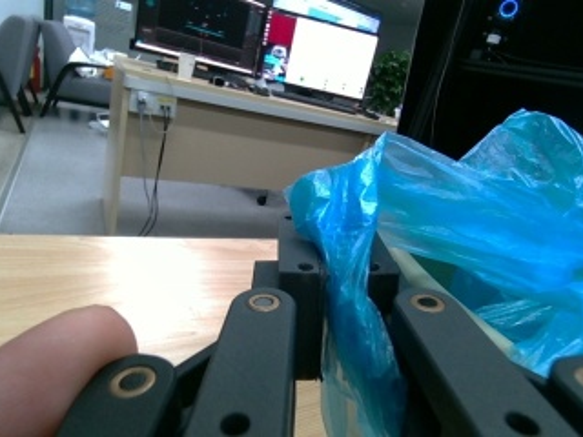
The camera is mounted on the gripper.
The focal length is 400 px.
For the spot at pixel (31,159) and the spot at pixel (119,264), whose distance to the camera is larger?
Checking the spot at pixel (31,159) against the spot at pixel (119,264), the farther from the camera turns out to be the spot at pixel (31,159).
For the spot at pixel (438,150) and the spot at pixel (146,204), whose distance to the camera is larger?
Checking the spot at pixel (438,150) against the spot at pixel (146,204), the farther from the camera turns out to be the spot at pixel (146,204).
For the spot at pixel (372,64) and the spot at pixel (128,281), whose distance to the camera is larger?
Checking the spot at pixel (372,64) against the spot at pixel (128,281), the farther from the camera turns out to be the spot at pixel (372,64).
Report the point-to-point distance between the spot at pixel (438,150) and the spot at pixel (372,64).
Measured in 3D, the distance from the spot at pixel (438,150) to the spot at pixel (372,64) is 83 cm.
Where along the depth axis is the spot at pixel (259,226), counting from the camera?
The estimated depth of the spot at pixel (259,226) from the camera is 230 cm.
